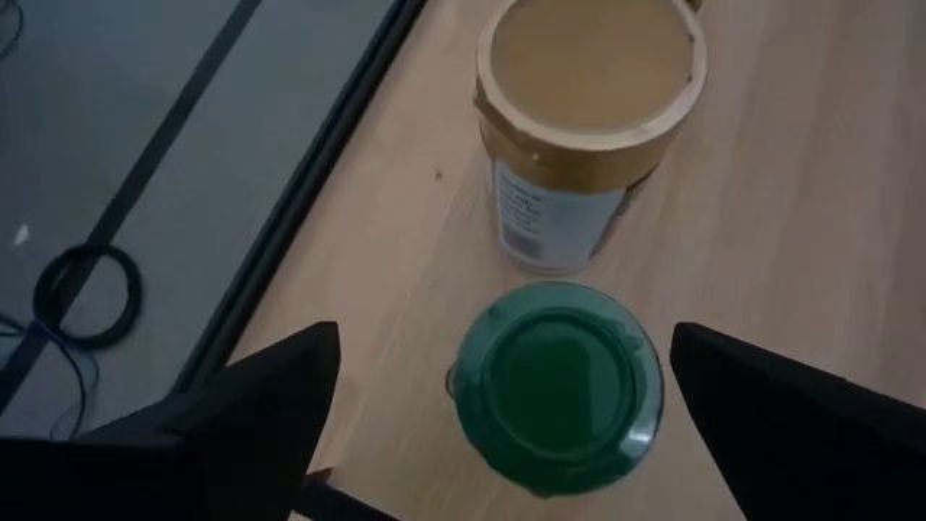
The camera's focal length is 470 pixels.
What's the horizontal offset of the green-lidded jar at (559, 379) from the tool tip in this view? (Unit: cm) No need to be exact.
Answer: 1 cm right
